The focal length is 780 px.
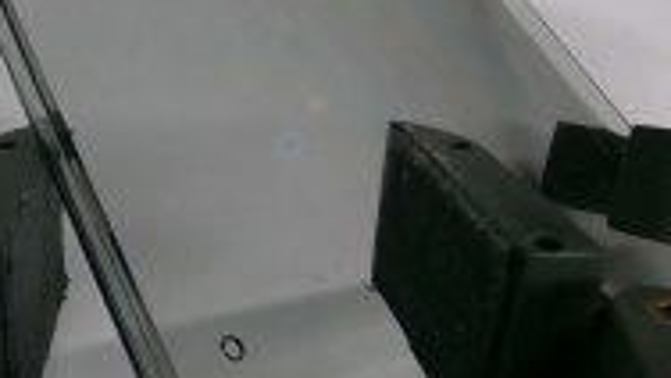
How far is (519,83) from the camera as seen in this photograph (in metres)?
0.246

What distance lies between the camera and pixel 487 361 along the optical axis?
7.9cm

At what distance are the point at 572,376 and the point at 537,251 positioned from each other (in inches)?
0.50

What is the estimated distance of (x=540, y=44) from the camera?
0.860 feet

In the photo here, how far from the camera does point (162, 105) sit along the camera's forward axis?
0.425 feet

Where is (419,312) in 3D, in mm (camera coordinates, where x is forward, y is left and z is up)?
(94, -9, -14)

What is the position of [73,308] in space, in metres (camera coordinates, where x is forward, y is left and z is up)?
(0.110, 0.039, -0.018)

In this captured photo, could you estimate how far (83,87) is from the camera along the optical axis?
11.3 centimetres

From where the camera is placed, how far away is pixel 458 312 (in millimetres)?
85

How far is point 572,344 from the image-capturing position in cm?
7.7

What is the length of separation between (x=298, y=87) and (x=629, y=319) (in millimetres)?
107

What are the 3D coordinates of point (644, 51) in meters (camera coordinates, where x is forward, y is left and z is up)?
(0.372, -0.131, 0.060)

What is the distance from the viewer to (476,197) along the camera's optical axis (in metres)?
0.085

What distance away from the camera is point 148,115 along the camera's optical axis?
0.412 feet

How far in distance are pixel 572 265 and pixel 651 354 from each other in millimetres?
10

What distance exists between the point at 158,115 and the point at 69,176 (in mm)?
46
